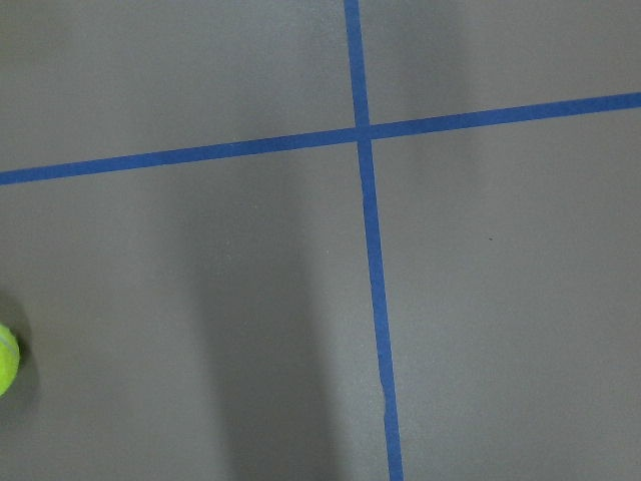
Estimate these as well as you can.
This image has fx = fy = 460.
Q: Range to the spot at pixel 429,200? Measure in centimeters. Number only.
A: 32.8
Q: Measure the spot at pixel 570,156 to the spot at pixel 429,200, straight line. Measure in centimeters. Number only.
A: 10.0
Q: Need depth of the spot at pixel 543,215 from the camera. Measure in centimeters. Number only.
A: 32.2
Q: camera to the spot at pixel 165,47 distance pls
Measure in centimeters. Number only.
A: 33.8
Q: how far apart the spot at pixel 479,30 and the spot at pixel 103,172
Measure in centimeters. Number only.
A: 29.0
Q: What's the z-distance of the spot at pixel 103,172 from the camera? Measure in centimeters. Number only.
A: 34.9
